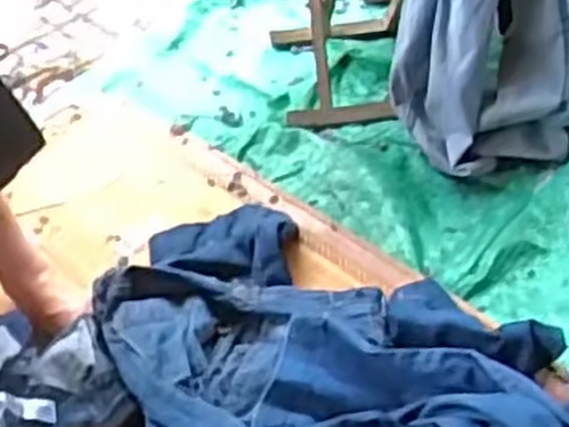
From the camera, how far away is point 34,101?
4.859ft

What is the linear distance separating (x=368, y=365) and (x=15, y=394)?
0.38 metres

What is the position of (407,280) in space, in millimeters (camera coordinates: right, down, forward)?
(154, 82, 1133)

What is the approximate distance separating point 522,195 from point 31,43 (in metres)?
0.90

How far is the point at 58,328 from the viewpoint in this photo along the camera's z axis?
3.673 feet

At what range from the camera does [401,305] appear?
3.514ft

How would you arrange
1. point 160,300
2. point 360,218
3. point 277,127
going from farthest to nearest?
point 277,127, point 360,218, point 160,300

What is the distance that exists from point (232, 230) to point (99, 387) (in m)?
0.28

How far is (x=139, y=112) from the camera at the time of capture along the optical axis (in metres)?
1.43

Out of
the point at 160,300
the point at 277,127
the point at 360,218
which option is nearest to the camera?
the point at 160,300

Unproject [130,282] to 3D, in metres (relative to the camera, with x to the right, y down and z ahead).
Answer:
(-0.181, 0.080, 1.091)

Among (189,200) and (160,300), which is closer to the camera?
(160,300)

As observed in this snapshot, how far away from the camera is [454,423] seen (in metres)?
0.88

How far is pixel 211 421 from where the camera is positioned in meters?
0.95

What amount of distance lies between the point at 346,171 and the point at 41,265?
1.386 feet

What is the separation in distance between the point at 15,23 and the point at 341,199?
763 millimetres

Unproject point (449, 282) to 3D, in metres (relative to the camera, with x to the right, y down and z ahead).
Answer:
(0.204, 0.084, 1.118)

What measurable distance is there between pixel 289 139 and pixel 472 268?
0.36 metres

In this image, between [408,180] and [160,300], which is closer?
[160,300]

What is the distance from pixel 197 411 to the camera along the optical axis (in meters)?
0.95

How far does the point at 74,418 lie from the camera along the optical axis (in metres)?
1.01

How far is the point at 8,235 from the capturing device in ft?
3.62
